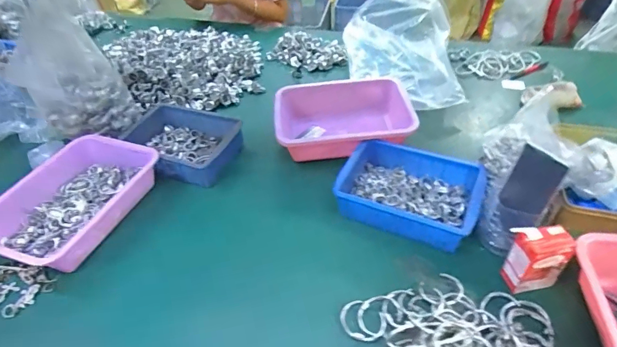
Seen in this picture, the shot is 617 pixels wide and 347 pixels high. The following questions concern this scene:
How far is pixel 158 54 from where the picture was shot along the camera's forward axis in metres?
1.072

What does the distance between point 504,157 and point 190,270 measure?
2.036 ft

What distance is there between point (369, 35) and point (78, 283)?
0.990 metres

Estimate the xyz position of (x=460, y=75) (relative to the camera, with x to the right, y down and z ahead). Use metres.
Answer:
(0.427, -0.277, 1.073)

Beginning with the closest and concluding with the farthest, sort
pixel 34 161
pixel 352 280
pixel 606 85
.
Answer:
pixel 352 280 → pixel 34 161 → pixel 606 85

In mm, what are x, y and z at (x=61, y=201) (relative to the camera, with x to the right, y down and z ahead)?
(-496, 57, 766)

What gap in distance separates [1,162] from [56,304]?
1.603 feet

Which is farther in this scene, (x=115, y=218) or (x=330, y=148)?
(x=330, y=148)

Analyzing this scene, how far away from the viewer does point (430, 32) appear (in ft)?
3.373

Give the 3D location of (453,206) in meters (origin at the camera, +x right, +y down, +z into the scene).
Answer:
(0.271, 0.062, 0.714)

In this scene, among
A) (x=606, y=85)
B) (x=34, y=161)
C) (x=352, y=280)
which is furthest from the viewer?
(x=606, y=85)

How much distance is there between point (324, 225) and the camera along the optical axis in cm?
74.0

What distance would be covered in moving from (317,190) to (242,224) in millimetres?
170

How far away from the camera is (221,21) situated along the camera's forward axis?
1.451 m

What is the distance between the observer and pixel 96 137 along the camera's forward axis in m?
0.833

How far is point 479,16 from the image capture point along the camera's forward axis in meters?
2.528

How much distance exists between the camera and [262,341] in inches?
29.27

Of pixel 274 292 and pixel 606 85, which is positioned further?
pixel 606 85

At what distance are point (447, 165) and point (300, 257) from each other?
0.336m

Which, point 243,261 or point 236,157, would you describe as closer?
point 243,261

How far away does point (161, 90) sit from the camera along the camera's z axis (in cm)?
104.7

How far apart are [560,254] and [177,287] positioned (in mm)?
637

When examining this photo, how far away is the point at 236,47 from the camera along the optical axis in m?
1.143
